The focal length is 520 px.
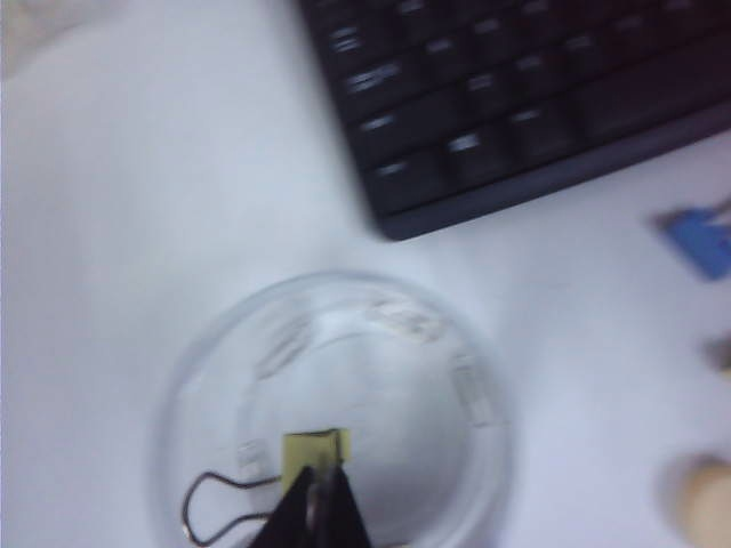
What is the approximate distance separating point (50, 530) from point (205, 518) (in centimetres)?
6.5

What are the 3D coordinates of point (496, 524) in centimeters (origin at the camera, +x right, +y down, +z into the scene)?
(4.4, 9.0, 18.8)

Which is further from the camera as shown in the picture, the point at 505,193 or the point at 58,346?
the point at 58,346

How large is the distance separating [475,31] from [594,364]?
5.24 inches

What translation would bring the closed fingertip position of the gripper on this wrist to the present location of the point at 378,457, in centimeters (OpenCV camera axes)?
(1.1, 3.1, 10.3)

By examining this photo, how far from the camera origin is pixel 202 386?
212 mm

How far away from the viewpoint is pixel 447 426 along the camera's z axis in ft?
0.645

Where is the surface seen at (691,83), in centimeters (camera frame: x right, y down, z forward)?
(11.5, -6.9, 18.8)

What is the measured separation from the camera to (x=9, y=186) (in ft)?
0.798

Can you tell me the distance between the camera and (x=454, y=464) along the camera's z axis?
19.4 centimetres

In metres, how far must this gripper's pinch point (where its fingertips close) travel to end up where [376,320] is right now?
0.115

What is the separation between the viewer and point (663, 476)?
0.184 metres

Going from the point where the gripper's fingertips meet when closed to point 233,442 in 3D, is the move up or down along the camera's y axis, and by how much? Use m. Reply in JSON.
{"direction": "down", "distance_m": 0.028}

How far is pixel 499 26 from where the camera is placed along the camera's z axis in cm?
19.6

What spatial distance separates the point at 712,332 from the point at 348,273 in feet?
0.453

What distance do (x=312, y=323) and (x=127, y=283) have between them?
0.277 feet

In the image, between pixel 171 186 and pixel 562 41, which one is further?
pixel 171 186

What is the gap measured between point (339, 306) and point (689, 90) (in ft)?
0.501

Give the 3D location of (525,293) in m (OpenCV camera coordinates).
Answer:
(0.059, 0.007, 0.203)

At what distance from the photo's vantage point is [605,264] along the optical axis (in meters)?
0.201

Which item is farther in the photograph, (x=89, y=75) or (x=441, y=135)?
(x=89, y=75)

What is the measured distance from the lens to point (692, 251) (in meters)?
0.192

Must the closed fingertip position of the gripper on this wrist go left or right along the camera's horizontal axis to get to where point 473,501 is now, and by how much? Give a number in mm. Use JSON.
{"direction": "right", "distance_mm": 45}

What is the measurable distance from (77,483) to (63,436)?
0.065ft

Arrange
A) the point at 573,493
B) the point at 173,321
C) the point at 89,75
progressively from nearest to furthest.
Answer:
the point at 573,493 < the point at 173,321 < the point at 89,75

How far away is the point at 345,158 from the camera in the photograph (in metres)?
0.222

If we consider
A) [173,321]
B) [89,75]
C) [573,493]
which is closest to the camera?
[573,493]
